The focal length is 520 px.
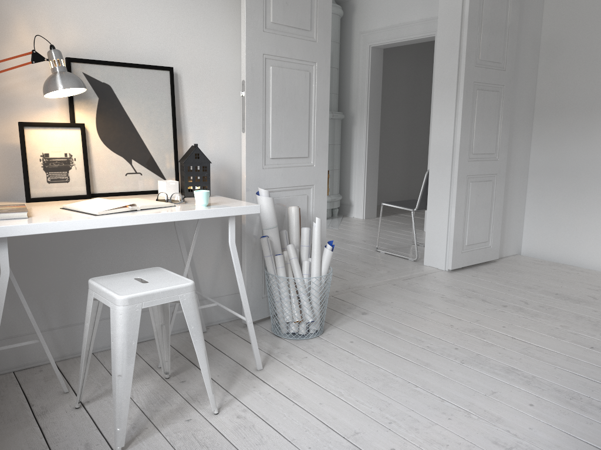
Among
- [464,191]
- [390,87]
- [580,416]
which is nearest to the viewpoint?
[580,416]

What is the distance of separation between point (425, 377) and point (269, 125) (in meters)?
1.52

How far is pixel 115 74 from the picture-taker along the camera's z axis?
239 centimetres

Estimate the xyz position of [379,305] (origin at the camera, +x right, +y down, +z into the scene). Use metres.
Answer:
(0.51, 0.53, 3.33)

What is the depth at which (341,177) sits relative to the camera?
22.8ft

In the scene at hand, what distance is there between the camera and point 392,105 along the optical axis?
7.85 m

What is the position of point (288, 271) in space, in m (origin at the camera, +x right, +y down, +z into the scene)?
(-0.07, 0.26, 2.83)

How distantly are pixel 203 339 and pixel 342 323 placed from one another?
1.21 metres

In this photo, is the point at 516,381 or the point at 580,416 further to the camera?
the point at 516,381

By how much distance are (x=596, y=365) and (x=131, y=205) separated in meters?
2.27

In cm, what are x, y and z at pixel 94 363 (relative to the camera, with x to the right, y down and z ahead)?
(-96, 66, 244)

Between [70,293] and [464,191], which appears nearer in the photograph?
[70,293]

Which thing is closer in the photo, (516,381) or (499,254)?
(516,381)

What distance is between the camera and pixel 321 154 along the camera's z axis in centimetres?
317

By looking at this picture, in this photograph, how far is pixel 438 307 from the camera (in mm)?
3306

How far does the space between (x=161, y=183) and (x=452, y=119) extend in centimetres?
250

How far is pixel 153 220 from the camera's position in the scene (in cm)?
194

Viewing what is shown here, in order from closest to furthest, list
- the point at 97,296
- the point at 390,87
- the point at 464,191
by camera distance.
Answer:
the point at 97,296 < the point at 464,191 < the point at 390,87

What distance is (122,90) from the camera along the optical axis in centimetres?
242

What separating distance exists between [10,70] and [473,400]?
2277 millimetres

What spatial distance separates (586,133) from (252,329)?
11.4 feet

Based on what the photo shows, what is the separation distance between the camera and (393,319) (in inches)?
121

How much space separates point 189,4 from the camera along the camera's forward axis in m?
2.61
